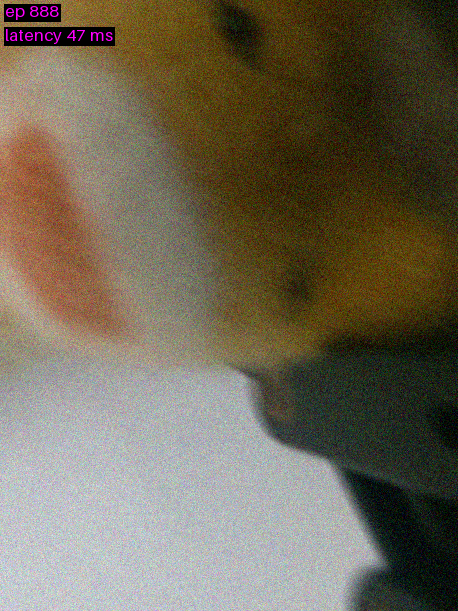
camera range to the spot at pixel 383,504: 0.076 m
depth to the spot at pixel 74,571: 0.132 m
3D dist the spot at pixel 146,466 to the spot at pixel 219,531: 0.019 m
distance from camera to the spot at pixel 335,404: 0.072 m
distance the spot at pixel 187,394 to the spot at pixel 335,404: 0.053 m
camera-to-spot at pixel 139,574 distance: 0.129 m
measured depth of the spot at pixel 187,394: 0.120 m
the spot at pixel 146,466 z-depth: 0.125 m
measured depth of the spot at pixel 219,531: 0.124 m
